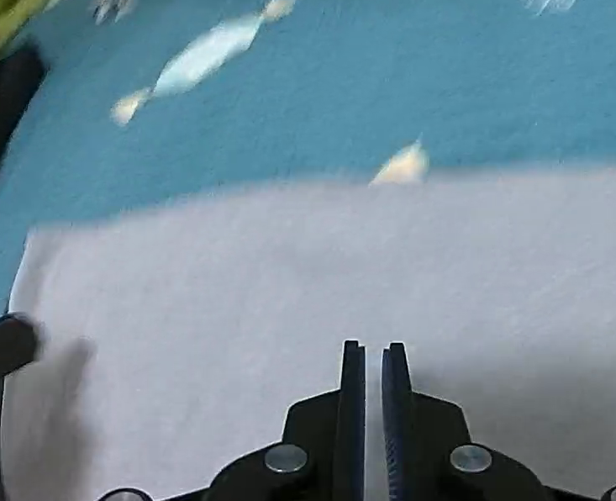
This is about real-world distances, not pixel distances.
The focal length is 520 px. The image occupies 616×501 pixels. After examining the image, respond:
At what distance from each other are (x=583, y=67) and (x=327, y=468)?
9.68 inches

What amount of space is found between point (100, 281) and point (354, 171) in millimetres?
153

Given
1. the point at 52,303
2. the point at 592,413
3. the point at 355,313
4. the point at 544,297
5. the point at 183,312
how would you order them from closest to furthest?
the point at 592,413
the point at 544,297
the point at 355,313
the point at 183,312
the point at 52,303

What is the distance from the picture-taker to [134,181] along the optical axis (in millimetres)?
338

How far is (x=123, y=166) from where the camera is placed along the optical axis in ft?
1.167

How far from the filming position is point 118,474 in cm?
20.3

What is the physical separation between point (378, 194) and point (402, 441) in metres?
0.155

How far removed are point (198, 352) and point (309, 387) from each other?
0.058m

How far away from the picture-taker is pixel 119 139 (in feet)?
1.241

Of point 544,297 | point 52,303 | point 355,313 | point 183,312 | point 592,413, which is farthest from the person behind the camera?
point 52,303

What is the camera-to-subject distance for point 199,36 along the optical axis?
1.381ft

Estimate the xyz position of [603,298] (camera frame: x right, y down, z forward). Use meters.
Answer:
(0.103, 0.018, 0.162)

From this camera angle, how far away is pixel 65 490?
20.7 cm

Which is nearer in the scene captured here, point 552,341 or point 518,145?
point 552,341

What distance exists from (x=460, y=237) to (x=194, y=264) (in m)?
0.129

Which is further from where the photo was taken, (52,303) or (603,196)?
(52,303)

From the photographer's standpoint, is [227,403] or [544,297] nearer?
[544,297]

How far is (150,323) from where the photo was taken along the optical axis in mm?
245

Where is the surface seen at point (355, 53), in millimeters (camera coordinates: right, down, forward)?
(29, -126, 317)

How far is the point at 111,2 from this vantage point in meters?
0.604

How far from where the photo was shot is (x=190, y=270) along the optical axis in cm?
25.4

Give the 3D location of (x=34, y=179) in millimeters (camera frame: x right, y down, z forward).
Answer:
(-243, -59, 411)

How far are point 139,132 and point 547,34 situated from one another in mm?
289
